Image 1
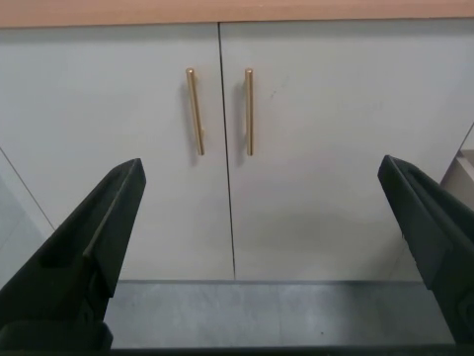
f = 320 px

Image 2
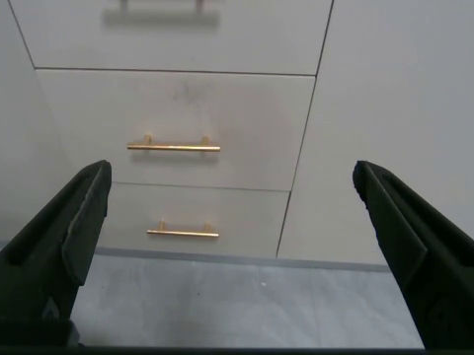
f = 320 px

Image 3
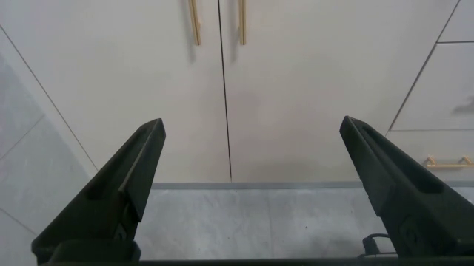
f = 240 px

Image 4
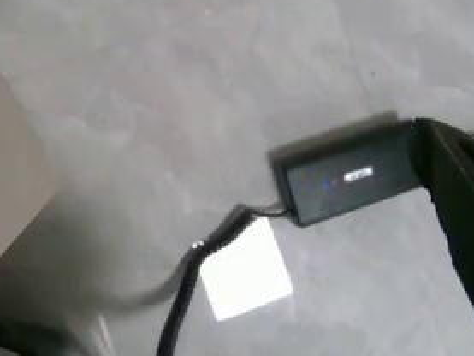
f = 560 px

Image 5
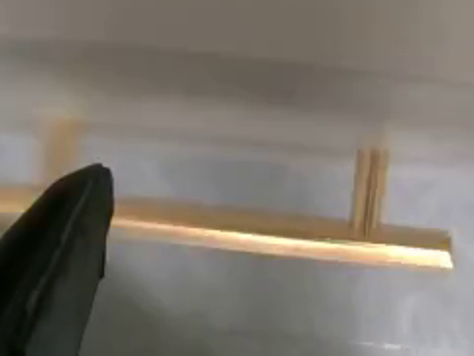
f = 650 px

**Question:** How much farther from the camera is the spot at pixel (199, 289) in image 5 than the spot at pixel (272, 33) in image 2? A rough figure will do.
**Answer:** 182 millimetres.

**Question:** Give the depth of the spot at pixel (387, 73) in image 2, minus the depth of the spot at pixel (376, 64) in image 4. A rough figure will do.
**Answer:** -363 millimetres.

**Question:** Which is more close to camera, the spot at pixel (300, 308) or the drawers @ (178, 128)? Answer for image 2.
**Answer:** The drawers @ (178, 128).

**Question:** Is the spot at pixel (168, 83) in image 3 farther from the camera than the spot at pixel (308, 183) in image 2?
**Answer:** No.

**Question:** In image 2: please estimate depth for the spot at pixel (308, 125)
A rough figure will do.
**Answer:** 514 millimetres.

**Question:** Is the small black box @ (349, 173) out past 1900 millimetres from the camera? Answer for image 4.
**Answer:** No.

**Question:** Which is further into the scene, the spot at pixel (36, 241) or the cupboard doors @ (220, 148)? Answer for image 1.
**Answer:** The spot at pixel (36, 241).

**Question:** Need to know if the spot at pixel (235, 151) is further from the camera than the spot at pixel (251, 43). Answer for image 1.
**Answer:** Yes.

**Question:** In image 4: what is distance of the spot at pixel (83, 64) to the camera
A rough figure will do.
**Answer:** 722 millimetres.

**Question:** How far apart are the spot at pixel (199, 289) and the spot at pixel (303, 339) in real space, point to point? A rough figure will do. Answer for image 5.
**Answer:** 107 millimetres.

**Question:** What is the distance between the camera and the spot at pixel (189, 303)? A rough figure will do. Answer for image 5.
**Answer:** 602 millimetres.

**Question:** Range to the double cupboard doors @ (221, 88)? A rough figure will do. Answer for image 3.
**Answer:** 502 millimetres.

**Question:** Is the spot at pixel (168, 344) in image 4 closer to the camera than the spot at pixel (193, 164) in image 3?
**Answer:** No.

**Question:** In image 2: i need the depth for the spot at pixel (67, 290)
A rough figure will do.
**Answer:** 85 millimetres.

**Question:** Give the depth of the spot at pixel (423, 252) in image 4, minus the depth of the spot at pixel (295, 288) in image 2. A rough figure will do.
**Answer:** 137 millimetres.

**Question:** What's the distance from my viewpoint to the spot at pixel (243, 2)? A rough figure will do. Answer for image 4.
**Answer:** 761 millimetres.

